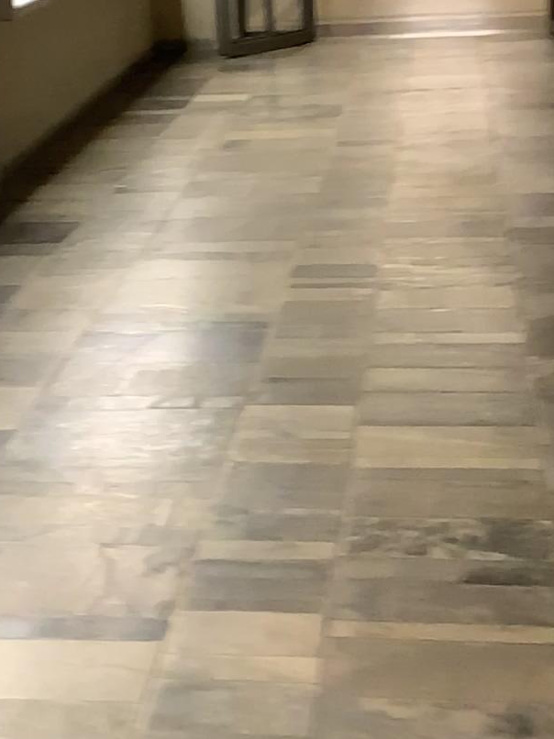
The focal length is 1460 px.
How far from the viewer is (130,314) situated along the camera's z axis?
15.2ft

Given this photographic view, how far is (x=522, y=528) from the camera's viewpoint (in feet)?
10.5

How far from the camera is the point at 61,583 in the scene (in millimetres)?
3061

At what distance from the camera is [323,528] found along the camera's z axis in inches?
128

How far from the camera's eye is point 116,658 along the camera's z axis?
2.79 m

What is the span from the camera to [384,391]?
3.95 meters

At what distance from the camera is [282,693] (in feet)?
8.77
